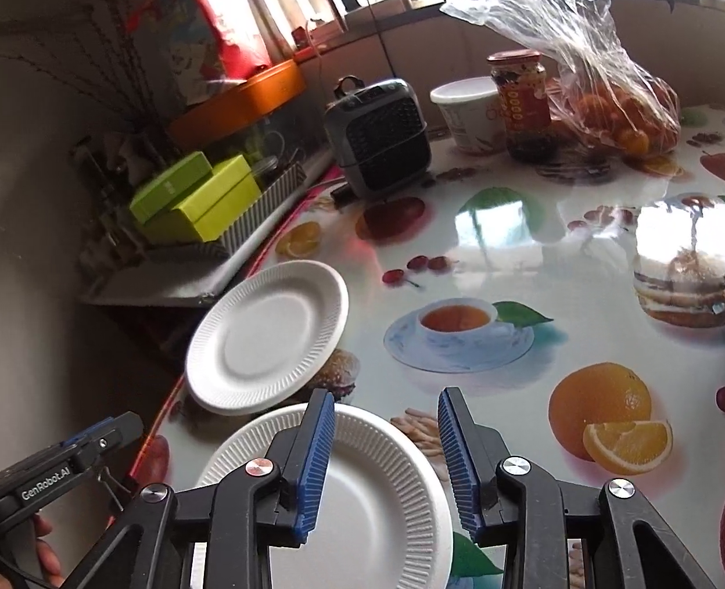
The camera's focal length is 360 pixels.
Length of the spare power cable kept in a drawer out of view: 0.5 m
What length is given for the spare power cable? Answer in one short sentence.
The spare power cable is 0.5 m long.
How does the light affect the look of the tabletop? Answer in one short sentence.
Light reflects off the glossy tabletop as bright white glare patches.
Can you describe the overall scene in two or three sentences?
A black gripper with blue-lined jaws reaches over a table covered with a glossy cloth printed with food and drink pictures. Two white plates lie near the table's edge, with a dark boxy appliance, a tub, a jar and a clear plastic bag of orange fruit towards the back. Green boxes and an orange container sit to the left, and part of another gripper and someone's fingers show at the lower left.
Tell me the distance between the camera and the small heater near (380, 138). In inches, please. A rough figure will do.
15 in
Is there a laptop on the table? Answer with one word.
No
Which is the more faraway one, the tub near (465, 112) or the jar near (520, 103)?
the tub
Taking depth into account, what's the distance between the jar near (520, 103) and the point at (599, 358)? In inches, please. A rough figure will do.
12 in
